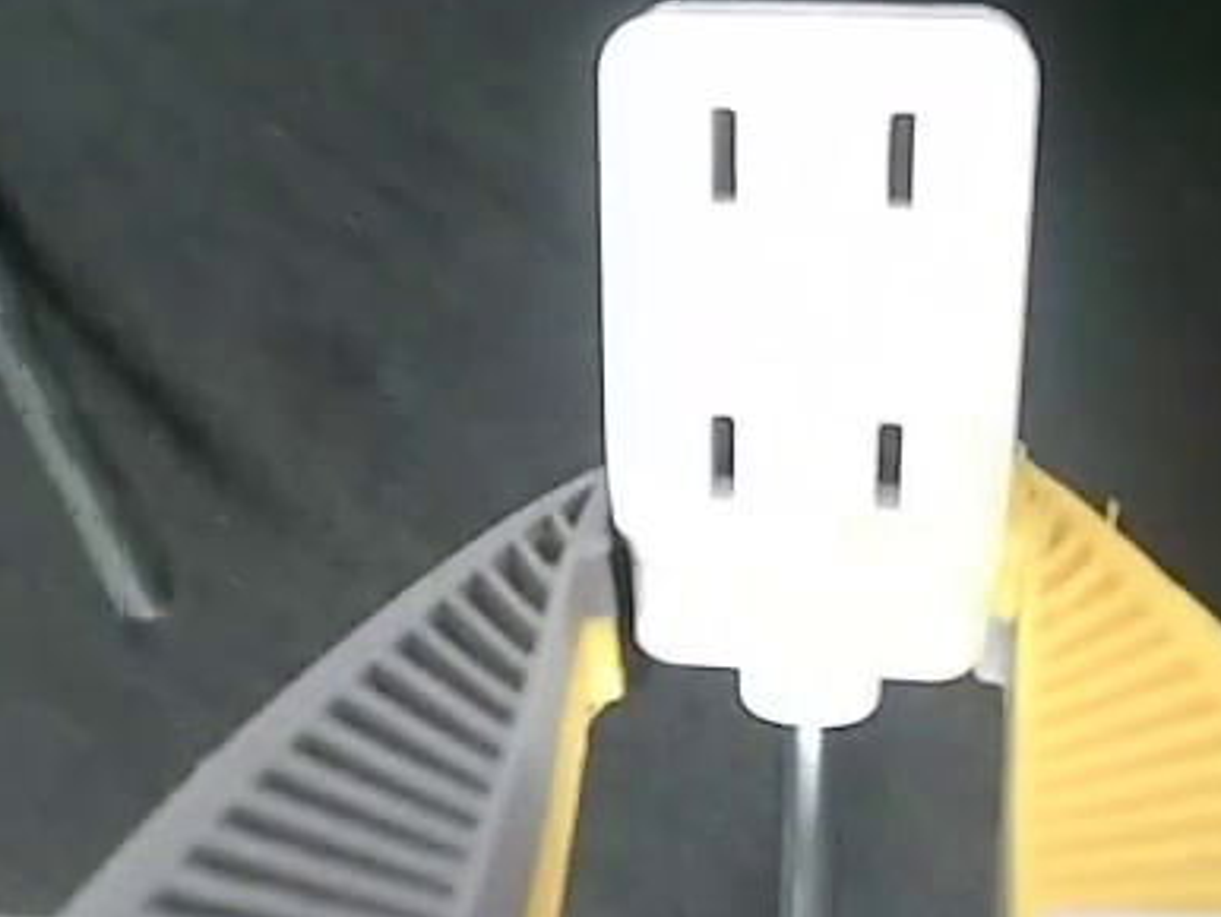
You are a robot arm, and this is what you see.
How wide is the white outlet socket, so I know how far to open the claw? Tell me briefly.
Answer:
Measured across, the white outlet socket comes to 3.3 cm.
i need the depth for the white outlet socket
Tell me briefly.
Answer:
From where the picture was taken, the white outlet socket is about 11.2 cm away.
